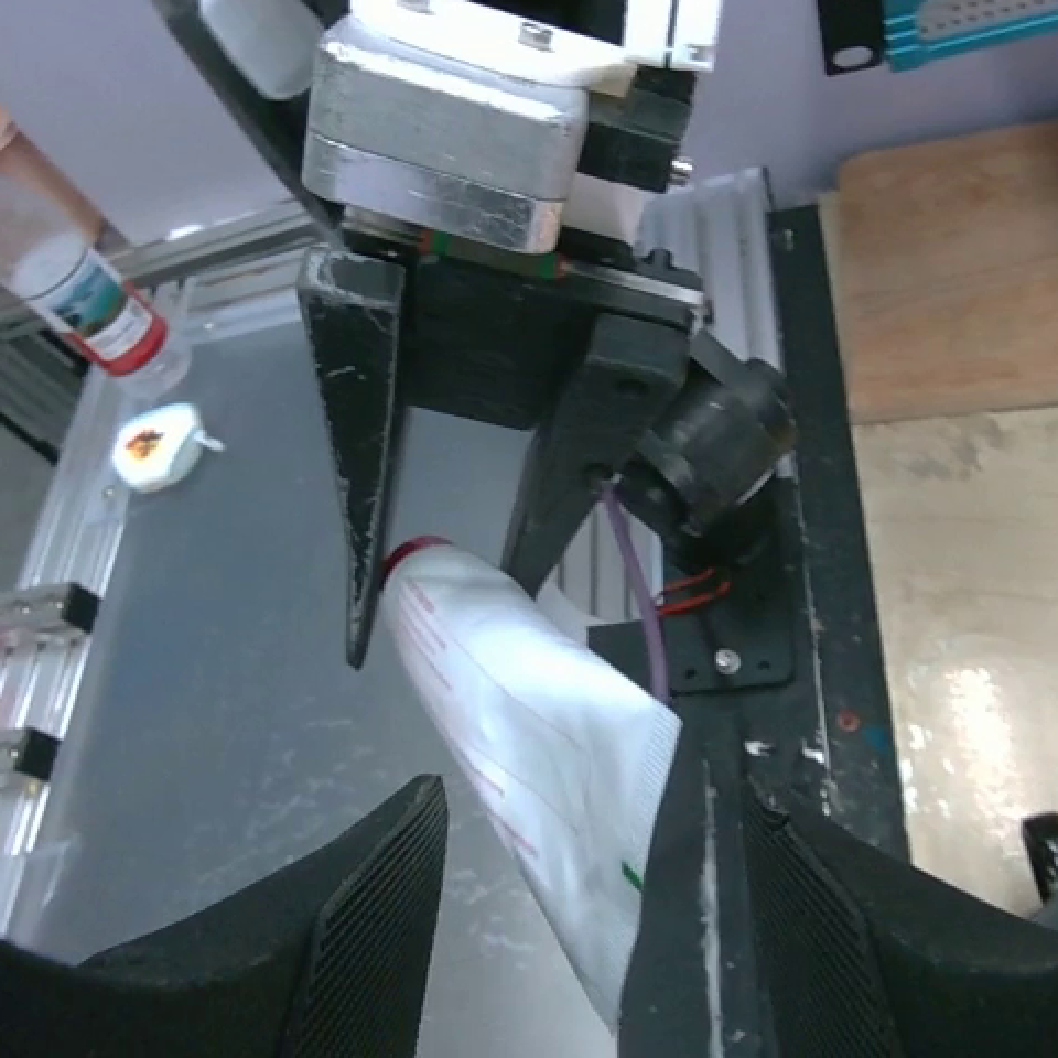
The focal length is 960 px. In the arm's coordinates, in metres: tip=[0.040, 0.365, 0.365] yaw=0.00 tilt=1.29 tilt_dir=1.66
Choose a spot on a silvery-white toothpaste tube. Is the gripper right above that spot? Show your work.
Silvery-white toothpaste tube: at (556, 728)
Spot straight below the gripper: (594, 777)
Error right in the picture ≈ -0.007 m
Error up in the picture ≈ 0.010 m
Picture right, in the arm's axes = (cos(yaw), sin(yaw)) = (cos(0.00), sin(0.00)) = (1.000, 0.000)
Picture up, in the arm's axes = (-sin(yaw), cos(yaw)) = (0.000, 1.000)
Move = error right × picture right + error up × picture up = -0.007 × (1.000, 0.000) + 0.010 × (0.000, 1.000) = (-0.007, 0.010) m
Goal = tip + move = (0.040, 0.365) + (-0.007, 0.010) = (0.033, 0.375) m
Distance to move = √((-0.007)² + 0.010²) = 0.012 m
Lined up (within 0.02 m)? 0.012 < 0.02, so yes
